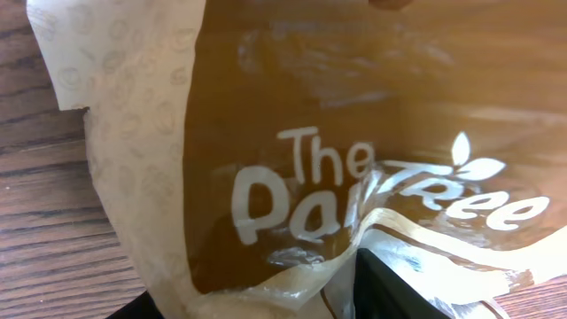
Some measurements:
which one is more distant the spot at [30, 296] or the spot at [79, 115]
spot at [30, 296]
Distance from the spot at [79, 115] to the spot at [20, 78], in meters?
0.014
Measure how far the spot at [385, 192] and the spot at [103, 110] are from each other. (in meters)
0.077
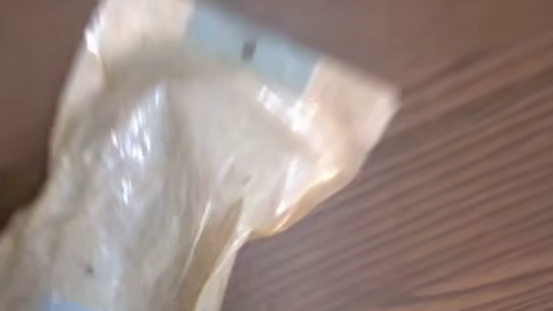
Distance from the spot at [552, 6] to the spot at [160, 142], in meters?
0.250
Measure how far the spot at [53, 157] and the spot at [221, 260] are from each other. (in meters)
0.094
